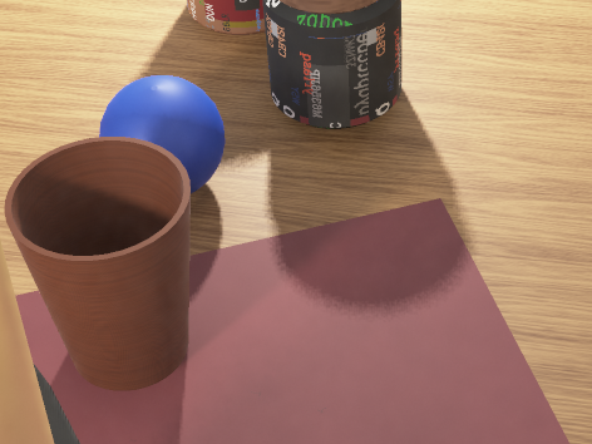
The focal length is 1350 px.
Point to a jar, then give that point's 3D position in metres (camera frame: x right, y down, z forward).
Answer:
(333, 35), at (0.020, -0.100, 0.726)

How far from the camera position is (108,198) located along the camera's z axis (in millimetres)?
642

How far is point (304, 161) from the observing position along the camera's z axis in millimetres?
759

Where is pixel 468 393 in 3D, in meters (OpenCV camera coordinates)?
(0.081, 0.080, 0.630)

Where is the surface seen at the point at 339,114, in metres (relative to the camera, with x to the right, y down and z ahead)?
(0.024, -0.060, 0.763)

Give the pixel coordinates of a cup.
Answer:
(118, 292)

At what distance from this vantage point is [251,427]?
623 millimetres

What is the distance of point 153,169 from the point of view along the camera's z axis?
625 mm

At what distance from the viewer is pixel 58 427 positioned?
42.6 centimetres

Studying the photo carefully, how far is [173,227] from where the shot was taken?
581mm

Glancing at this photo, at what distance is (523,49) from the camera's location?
0.824 metres

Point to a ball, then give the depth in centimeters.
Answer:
(169, 122), 69.6 centimeters

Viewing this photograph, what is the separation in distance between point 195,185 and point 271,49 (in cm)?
9.7

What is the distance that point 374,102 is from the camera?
2.511 feet

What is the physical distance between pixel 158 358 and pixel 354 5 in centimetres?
22.0
